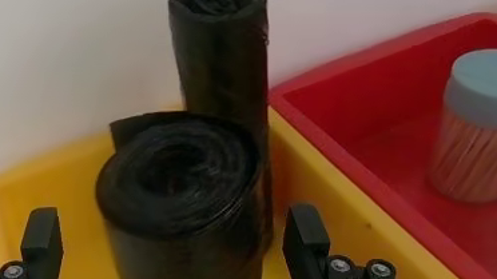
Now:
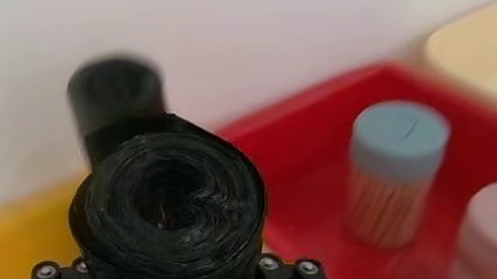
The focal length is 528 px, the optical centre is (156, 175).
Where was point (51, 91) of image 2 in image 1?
[142, 17]
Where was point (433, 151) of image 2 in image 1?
out of view
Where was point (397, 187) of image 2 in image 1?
[494, 134]
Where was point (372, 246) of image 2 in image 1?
[457, 199]
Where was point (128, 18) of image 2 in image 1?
out of view
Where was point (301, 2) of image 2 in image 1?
out of view
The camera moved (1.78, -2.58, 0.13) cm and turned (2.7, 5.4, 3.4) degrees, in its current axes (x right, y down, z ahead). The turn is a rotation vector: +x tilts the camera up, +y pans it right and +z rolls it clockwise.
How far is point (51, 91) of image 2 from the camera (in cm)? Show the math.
Same point in image 1: (142, 17)
Lens distortion: small
Corrected for the turn = (142, 17) rotated by (-2.7, -5.4, -3.4) degrees = (84, 45)
Parallax in y = 45 - 91 = -46 px
Pixels from centre = 45 - 175 = -130 px
Depth = (focal length * move down - pixels from centre * move ahead) / parallax = (528 * (-2.58) - (-130) * 0.13) / (-46) = (-1362.24 - (-16.9)) / (-46) = -1345.34 / (-46) = 29.2 cm
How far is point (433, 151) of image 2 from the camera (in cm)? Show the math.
Same point in image 1: out of view, so can't triangulate
Depth by eye ≈ 28.8 cm
